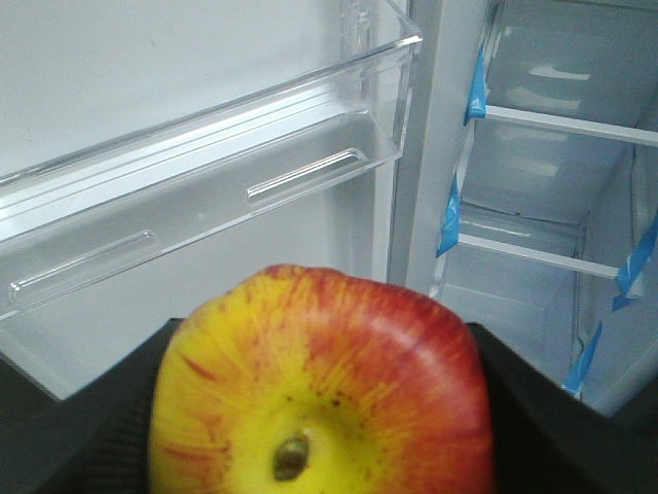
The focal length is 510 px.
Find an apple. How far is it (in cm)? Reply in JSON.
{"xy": [316, 380], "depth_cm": 9.6}
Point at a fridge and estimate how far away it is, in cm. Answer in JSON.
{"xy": [195, 144], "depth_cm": 33.3}
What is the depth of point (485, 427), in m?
0.09
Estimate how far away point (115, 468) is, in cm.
7.6
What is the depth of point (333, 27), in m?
0.34
